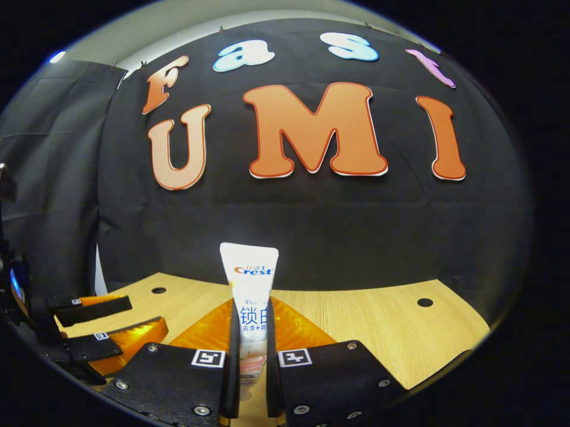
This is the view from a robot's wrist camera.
**the camera and the spot at (333, 115) less than 20 centimeters apart? (Y/N)**
N

**What's the distance from my viewpoint to the soft white toothpaste tube located at (248, 279)?**
Its depth is about 12.8 centimeters.

**If I'm looking through this camera, how far away is the spot at (200, 247)?**
The camera is 57.4 centimeters from the spot at (200, 247).

**whether the spot at (180, 197) is farther from the viewer than the spot at (322, 190)
(Y/N)**
Y

**I want to know how far the soft white toothpaste tube located at (248, 279) is from the spot at (294, 139).**
Best guess: 41.2 centimeters.

**The spot at (294, 139) or the spot at (109, 194), farther from camera?**
Probably the spot at (109, 194).

**How much distance lies between the spot at (333, 115) and the spot at (200, 247), point to point?**
The distance is about 59.9 centimeters.

